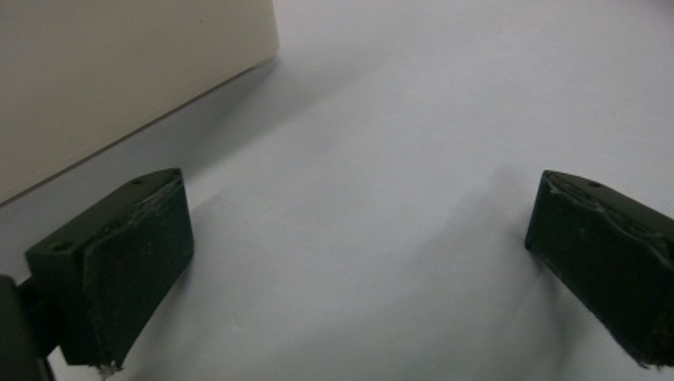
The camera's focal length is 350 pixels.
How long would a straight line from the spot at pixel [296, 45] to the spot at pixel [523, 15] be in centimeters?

9.1 cm

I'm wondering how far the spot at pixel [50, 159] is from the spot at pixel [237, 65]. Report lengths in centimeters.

6.0 cm

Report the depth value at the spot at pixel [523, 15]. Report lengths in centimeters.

13.5 cm

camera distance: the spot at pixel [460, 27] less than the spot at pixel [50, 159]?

nope

